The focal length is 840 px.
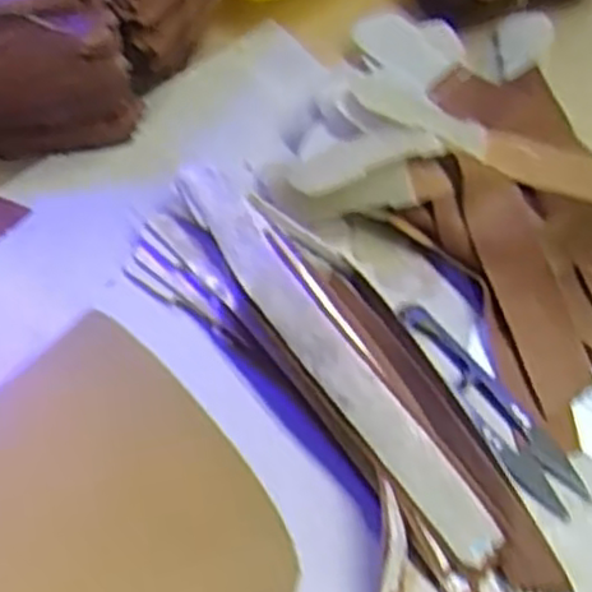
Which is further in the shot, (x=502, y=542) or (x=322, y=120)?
(x=322, y=120)

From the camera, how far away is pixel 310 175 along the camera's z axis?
0.365m

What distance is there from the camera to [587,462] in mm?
343

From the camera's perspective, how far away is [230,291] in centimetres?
35.3

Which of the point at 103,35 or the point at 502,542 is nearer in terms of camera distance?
the point at 502,542

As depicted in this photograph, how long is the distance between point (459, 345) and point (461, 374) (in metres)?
0.015

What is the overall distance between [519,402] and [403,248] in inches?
3.28

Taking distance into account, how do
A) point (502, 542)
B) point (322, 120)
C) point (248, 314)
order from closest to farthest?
1. point (502, 542)
2. point (248, 314)
3. point (322, 120)

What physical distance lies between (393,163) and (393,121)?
1.9cm

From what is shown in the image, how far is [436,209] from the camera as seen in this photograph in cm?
36.5

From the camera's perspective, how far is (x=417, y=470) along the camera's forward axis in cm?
30.9

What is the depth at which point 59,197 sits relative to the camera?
1.297ft

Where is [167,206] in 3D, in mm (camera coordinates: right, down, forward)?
(-59, -41, 382)

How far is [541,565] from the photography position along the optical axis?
11.75 inches

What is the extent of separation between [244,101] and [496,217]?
5.39 inches

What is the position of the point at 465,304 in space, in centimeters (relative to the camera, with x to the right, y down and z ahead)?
(7.2, 0.3, 36.8)

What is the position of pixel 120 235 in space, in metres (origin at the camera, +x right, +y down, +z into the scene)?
(-0.082, -0.028, 0.388)

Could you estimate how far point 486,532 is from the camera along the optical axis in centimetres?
30.6

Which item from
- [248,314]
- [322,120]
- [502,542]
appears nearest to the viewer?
[502,542]

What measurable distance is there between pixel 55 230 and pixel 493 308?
0.201m

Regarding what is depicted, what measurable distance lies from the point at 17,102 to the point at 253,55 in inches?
5.18

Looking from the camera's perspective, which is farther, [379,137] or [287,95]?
[287,95]

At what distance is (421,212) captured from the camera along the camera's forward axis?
367 millimetres
